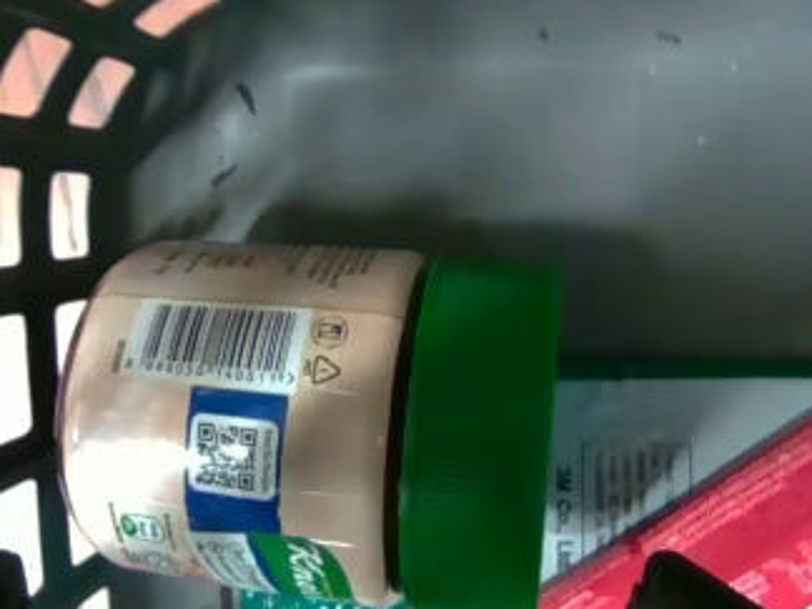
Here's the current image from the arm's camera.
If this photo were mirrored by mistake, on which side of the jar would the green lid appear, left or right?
Left
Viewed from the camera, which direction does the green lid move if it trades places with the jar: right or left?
Left
